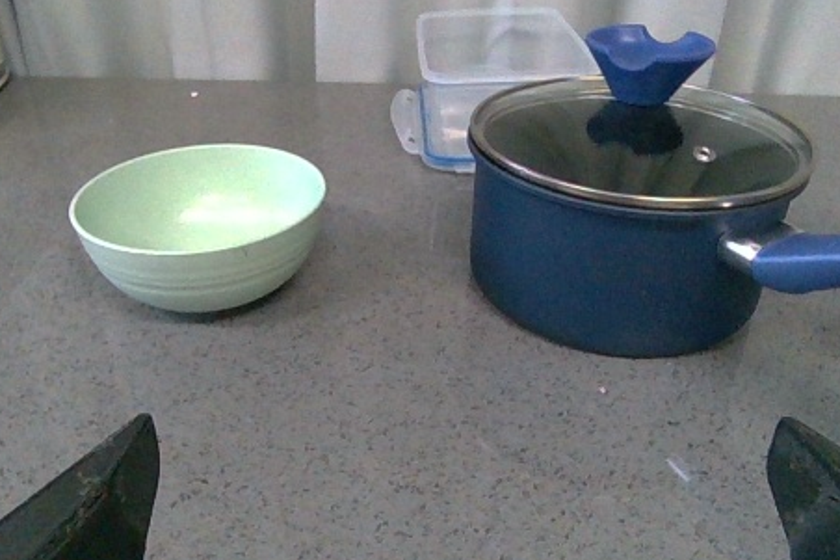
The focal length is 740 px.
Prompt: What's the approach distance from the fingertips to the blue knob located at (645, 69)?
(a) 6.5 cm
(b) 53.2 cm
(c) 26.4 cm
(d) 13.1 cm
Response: c

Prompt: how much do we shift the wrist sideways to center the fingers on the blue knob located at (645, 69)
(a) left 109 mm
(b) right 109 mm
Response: b

